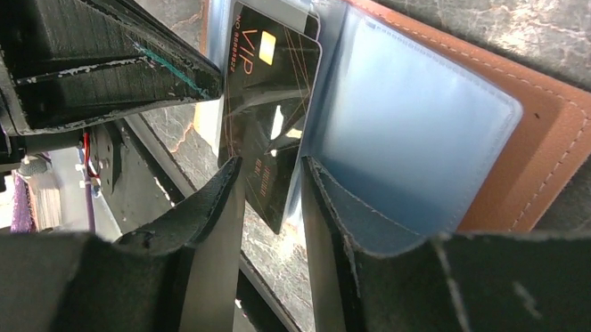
Choose up or down. In the frame, which way is the card holder at x=557, y=117 from the black card at x=274, y=55?
a: down
b: up
a

Which sideways direction, as seen in the image, moves the gripper toward the card holder at x=557, y=117?
a: right
b: left
a

If the robot picked up the card holder at x=557, y=117, would it need to carry it left or right to reach the black card at x=274, y=55?
a: left
b: right
a

Would you say the card holder at x=557, y=117 is farther from the viewer than the black card at x=274, y=55, or closer to the viewer?
a: farther
b: closer
b

